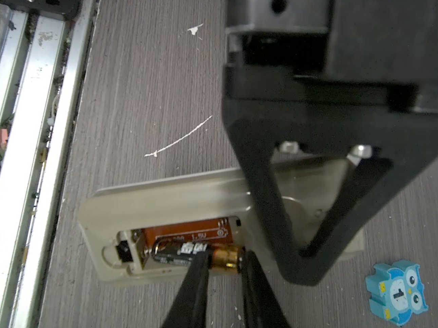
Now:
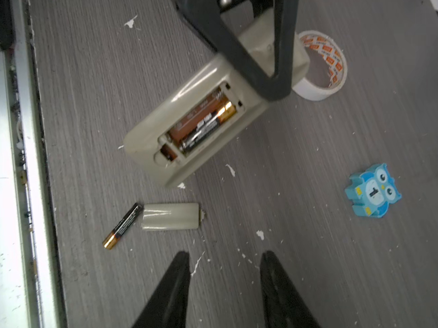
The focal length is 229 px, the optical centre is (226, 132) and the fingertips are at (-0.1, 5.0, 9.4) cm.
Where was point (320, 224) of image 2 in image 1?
[329, 309]
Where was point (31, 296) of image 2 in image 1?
[10, 286]
